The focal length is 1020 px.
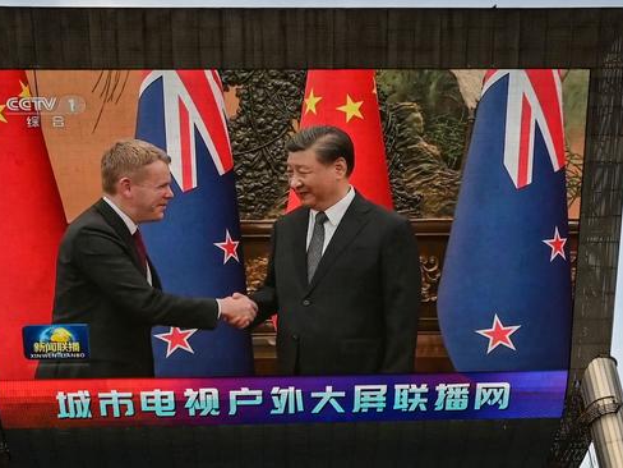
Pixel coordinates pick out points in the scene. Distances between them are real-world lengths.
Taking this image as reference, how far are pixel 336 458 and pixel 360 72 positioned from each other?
11.1 m

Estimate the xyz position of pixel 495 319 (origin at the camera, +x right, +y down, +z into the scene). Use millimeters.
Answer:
(5078, 2338, 28181)

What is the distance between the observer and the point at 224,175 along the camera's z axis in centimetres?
2714

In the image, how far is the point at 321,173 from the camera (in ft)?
88.3

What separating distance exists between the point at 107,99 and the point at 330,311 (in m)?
8.02

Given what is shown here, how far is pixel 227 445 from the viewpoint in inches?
1136

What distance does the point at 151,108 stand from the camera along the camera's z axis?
26.5 meters

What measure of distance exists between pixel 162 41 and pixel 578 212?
1212 cm

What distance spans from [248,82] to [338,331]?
6996mm

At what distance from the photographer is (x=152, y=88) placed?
26.5 metres

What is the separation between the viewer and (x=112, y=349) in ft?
88.3

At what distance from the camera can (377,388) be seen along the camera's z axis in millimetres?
27895

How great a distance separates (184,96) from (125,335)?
6.50m

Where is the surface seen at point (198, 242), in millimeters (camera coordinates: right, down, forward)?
(-3028, 222, 27187)

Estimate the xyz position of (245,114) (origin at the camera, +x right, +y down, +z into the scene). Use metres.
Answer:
(-1.75, -3.17, 26.96)

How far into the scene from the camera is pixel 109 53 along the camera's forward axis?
26.2 meters

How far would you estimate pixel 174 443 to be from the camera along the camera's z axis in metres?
28.6

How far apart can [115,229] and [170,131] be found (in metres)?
2.97
